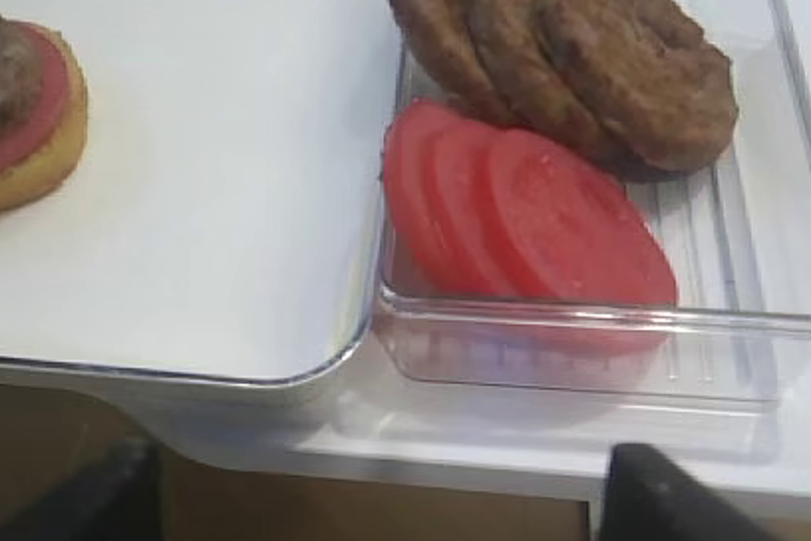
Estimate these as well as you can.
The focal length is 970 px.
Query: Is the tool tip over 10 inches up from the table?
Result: nope
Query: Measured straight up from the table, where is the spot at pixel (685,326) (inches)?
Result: 1.9
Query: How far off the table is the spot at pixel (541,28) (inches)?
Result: 2.2
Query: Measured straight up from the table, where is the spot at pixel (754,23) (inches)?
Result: 1.1
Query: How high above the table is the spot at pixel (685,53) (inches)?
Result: 1.1
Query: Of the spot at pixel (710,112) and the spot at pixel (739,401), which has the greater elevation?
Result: spot at pixel (710,112)
